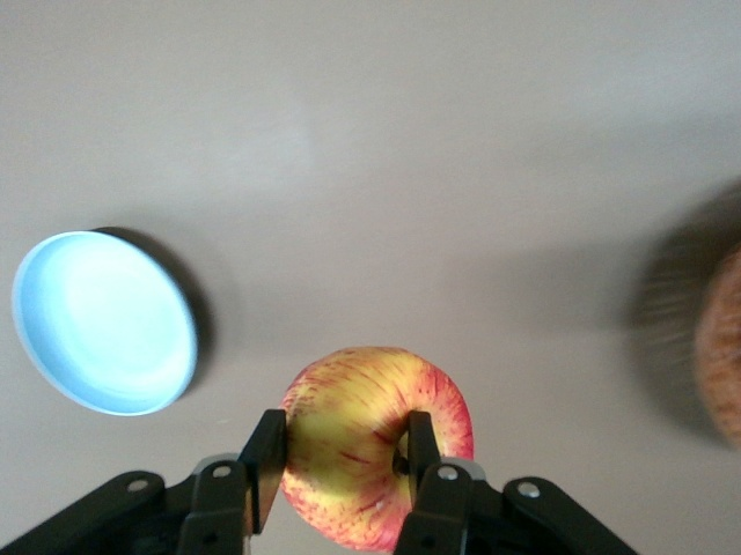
left or right: which way does the apple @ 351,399 go to reach the blue plate @ 107,326? Return JSON.
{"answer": "left"}
Is the blue plate @ 107,326 too wide for fingers limited to a 9.1 cm opening? Return JSON.
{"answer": true}
To get to the blue plate @ 107,326, which way along the depth axis does the apple move, closer to the camera or farther from it? Return JSON.
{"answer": "farther"}
